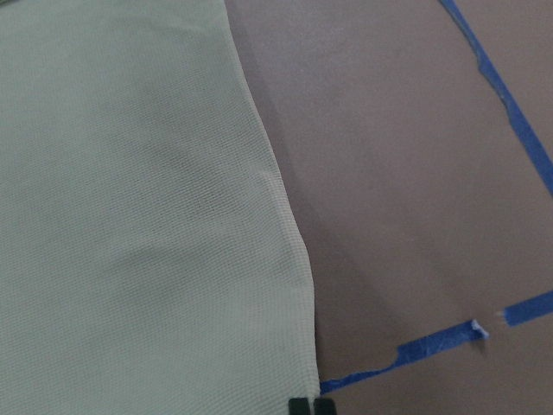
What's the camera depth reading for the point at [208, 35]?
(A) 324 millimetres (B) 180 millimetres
(A) 324 millimetres
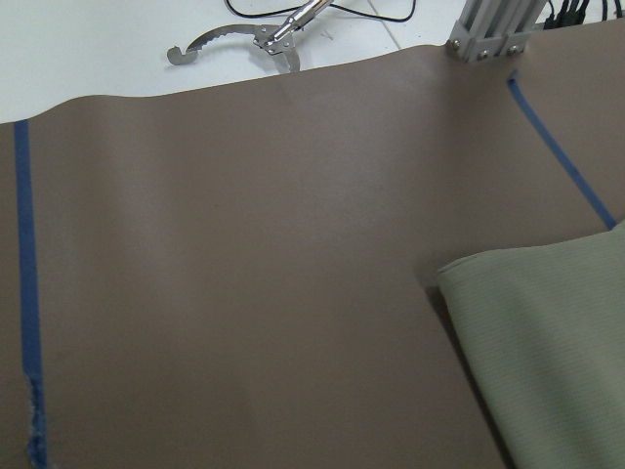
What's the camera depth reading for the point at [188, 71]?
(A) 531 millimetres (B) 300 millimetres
(A) 531 millimetres
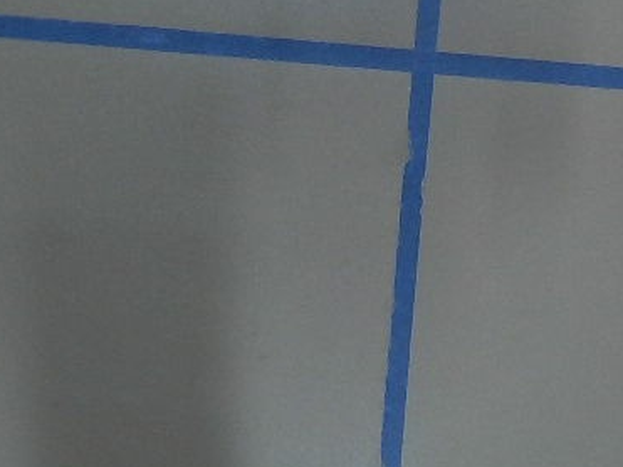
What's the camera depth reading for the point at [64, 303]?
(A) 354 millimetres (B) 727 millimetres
(A) 354 millimetres
